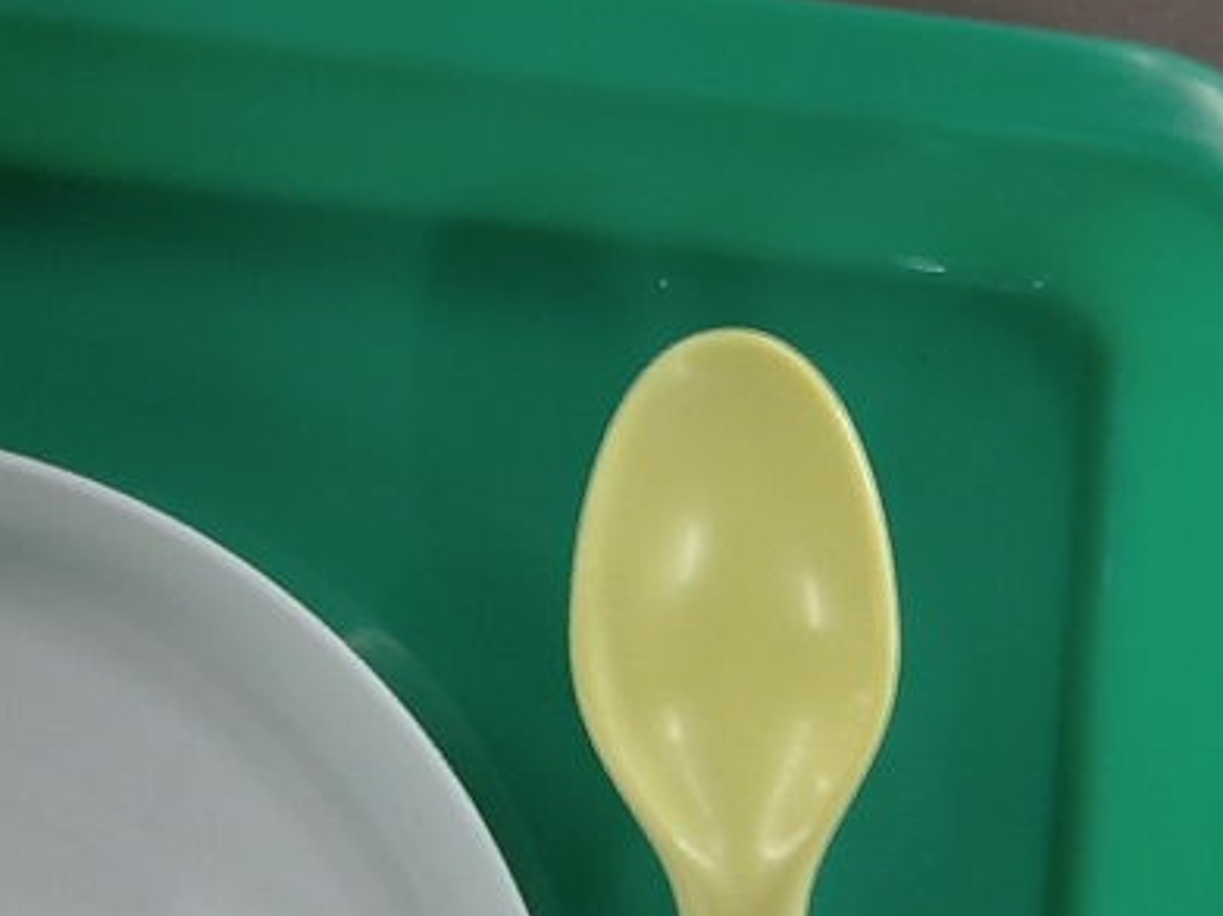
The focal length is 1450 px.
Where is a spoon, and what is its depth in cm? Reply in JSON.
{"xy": [739, 614], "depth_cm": 15.8}
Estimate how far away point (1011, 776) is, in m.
0.190
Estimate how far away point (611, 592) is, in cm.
15.9
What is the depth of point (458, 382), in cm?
19.2
